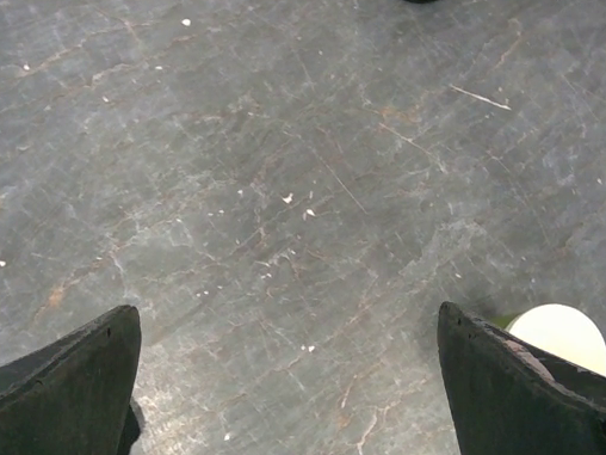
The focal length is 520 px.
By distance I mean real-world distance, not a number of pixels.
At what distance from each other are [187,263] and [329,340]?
0.152 m

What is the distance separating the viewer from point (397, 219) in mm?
514

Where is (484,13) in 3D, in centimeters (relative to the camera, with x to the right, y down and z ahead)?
(19.5, -22.9, 56.6)

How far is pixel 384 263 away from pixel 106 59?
0.334 metres

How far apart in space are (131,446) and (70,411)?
395mm

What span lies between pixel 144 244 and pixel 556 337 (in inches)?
14.16

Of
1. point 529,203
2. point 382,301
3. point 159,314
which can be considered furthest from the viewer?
point 529,203

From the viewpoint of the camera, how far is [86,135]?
1.594 feet

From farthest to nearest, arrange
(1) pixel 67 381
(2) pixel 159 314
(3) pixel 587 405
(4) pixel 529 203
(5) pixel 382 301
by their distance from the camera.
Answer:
(4) pixel 529 203 → (5) pixel 382 301 → (2) pixel 159 314 → (1) pixel 67 381 → (3) pixel 587 405

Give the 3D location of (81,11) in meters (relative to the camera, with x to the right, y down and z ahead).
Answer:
(-0.216, -0.210, 0.506)

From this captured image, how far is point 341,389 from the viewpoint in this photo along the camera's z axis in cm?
47.9

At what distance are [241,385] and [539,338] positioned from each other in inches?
10.10

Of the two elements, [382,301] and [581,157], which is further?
[581,157]

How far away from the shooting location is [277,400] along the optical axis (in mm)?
469

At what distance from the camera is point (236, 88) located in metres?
0.514

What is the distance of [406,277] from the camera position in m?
0.505

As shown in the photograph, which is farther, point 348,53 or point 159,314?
point 348,53

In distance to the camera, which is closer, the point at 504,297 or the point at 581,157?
the point at 504,297

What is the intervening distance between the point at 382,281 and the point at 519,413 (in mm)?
409

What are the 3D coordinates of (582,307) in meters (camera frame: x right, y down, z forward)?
(0.285, 0.082, 0.525)

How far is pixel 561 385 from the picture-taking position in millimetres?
87

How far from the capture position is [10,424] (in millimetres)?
78

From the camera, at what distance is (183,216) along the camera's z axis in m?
0.486
